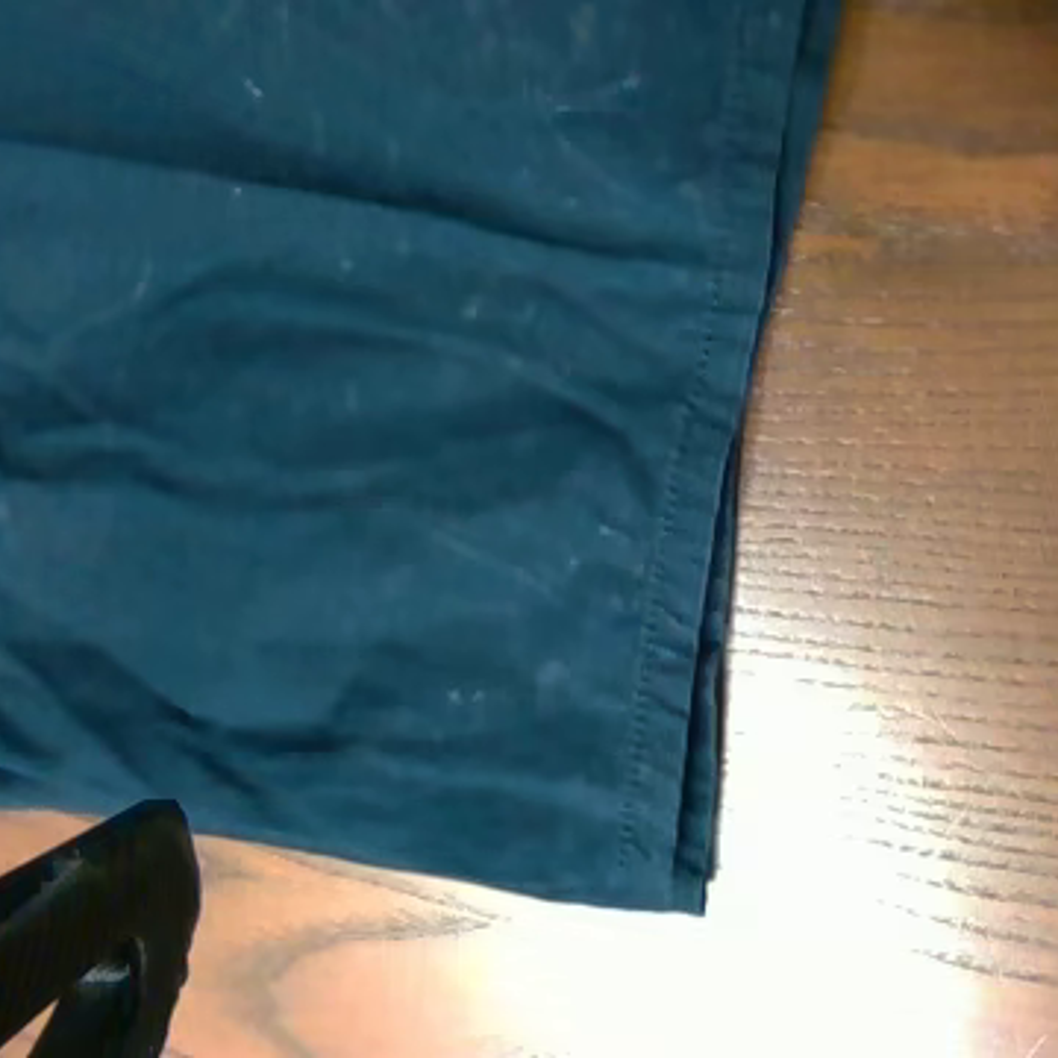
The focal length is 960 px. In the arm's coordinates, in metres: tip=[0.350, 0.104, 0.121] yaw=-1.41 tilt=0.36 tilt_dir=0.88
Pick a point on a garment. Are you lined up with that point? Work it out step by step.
Garment: at (248, 292)
Going straight down, the gripper lands at: (792, 586)
Offset right in the image: about -0.137 m
Offset up in the image: about 0.068 m
Image right, in the arm's axes = (cos(yaw), sin(yaw)) = (cos(-1.41), sin(-1.41)) = (0.160, -0.987)
Image up, in the arm's axes = (-sin(yaw), cos(yaw)) = (0.987, 0.160)
Move = offset right * image right + offset up * image up = -0.137 * (0.160, -0.987) + 0.068 * (0.987, 0.160) = (0.045, 0.146) m
New position = tip + move = (0.350, 0.104) + (0.045, 0.146) = (0.395, 0.250) m
Distance to move = sqrt(0.045^2 + 0.146^2) = 0.153 m
Lined up (within 0.02 m)? 0.153 >= 0.02, so no
